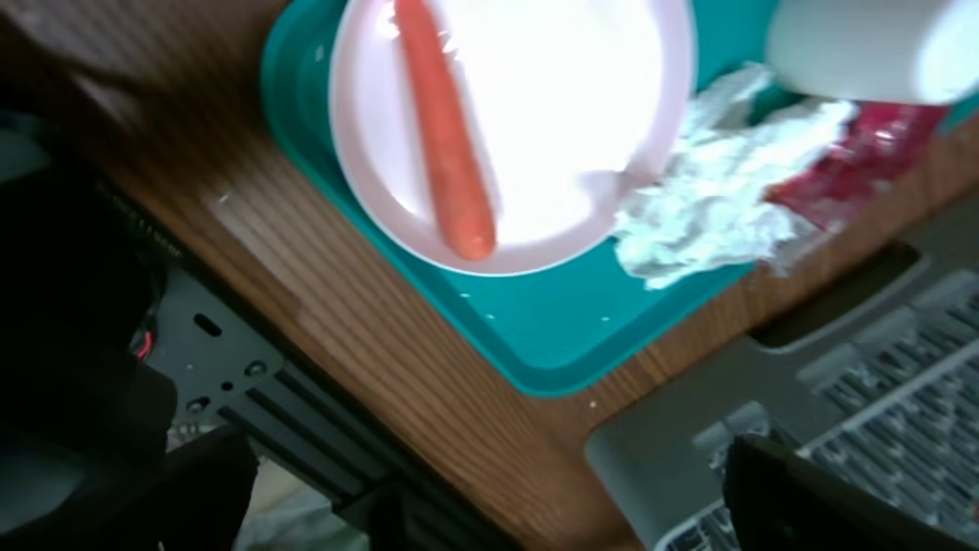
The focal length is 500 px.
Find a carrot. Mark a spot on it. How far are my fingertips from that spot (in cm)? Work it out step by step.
Where the fingertips would meet: at (485, 452), depth: about 9.5 cm
Carrot: at (464, 213), depth: about 24.7 cm
Ahead = object depth - fingertip depth = 24.7 - 9.5 = 15.2 cm
Right of the fingertips: about -1.2 cm
Down from the fingertips: about -6.5 cm
Total distance = sqrt(ahead^2 + right^2 + down^2) = sqrt(15.2^2 + (-1.2)^2 + (-6.5)^2) = 16.6 cm
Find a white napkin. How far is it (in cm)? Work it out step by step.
Pixel: (698, 224)
Edges: (670, 284), (796, 104)
Apparent span = sqrt((796 - 670)^2 + (284 - 104)^2) = 220 px
Real span: about 12.8 cm
Depth = focal length * real span / apparent span = 500 * 12.8 / 220 = 29.1 cm
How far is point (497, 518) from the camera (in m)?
0.46
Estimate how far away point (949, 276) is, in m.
0.38
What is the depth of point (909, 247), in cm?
41.4
